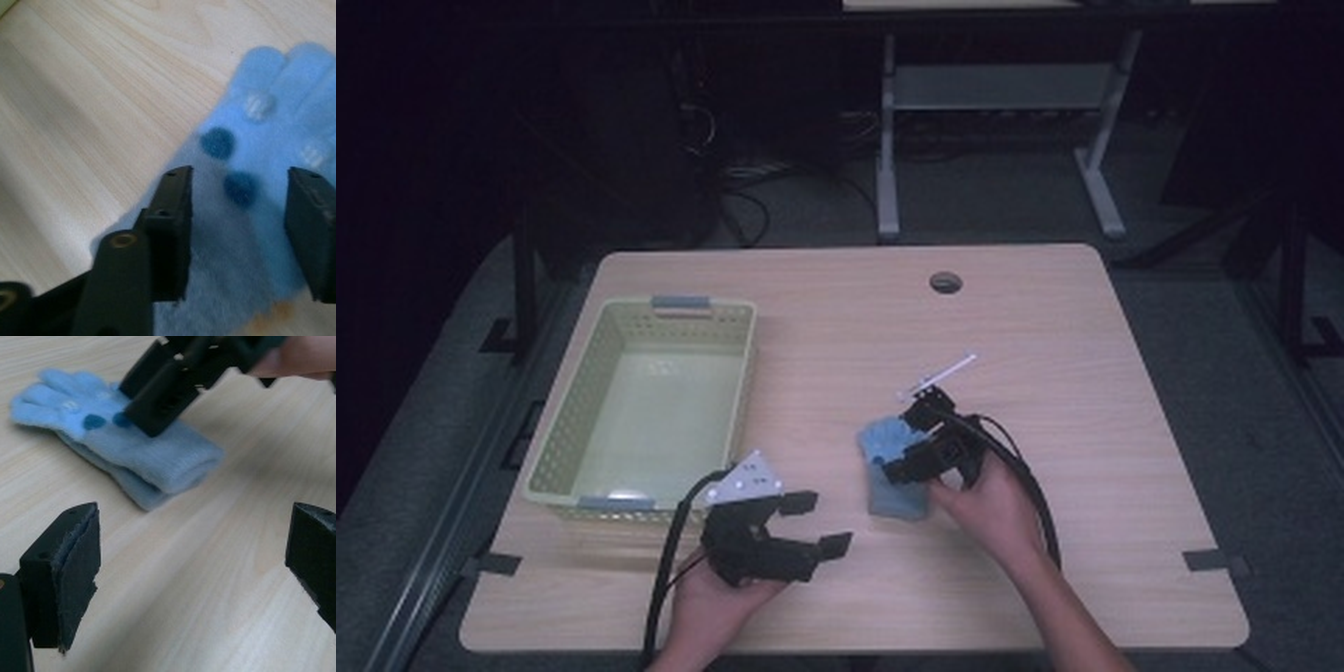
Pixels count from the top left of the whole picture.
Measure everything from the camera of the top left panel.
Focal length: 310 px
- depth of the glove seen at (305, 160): 9.1 cm
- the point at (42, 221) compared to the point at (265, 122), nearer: the point at (265, 122)
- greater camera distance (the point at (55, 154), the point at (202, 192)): the point at (55, 154)
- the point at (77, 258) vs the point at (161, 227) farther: the point at (77, 258)
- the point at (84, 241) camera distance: 15.6 cm
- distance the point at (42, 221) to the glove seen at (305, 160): 13.5 cm
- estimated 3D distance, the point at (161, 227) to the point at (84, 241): 9.8 cm
